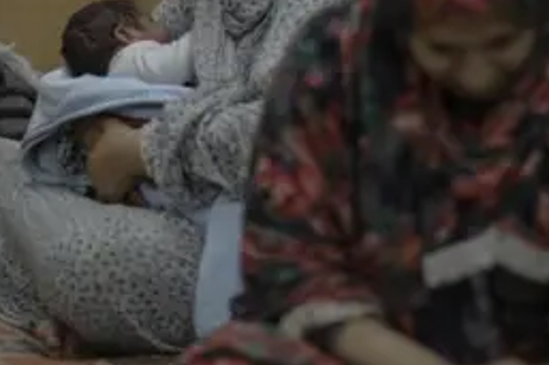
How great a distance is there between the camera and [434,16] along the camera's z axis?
1.38 m

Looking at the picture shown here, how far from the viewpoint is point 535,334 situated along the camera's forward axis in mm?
1505

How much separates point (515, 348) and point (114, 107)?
915mm

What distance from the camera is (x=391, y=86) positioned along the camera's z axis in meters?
1.49

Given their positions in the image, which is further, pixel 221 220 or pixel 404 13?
pixel 221 220

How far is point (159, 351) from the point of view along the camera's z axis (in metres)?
2.27

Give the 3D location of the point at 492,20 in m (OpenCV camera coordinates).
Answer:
(0.17, -0.12, 1.37)

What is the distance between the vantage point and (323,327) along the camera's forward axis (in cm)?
148

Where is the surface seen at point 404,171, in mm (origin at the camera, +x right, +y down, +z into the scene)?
(107, -9, 1498)

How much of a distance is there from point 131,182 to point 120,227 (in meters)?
0.10

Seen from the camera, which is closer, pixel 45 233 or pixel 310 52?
pixel 310 52

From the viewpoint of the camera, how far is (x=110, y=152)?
2286mm

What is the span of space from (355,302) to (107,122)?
35.5 inches

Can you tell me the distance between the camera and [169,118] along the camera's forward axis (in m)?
2.19

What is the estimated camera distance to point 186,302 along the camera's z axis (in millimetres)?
2223

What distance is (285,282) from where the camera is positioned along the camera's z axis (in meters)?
1.51

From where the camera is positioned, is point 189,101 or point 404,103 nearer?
point 404,103

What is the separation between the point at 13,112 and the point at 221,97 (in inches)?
31.3

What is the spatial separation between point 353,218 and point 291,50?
158 mm

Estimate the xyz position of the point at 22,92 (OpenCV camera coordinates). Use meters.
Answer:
(-0.41, -0.14, 2.93)

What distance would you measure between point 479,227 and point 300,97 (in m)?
0.19
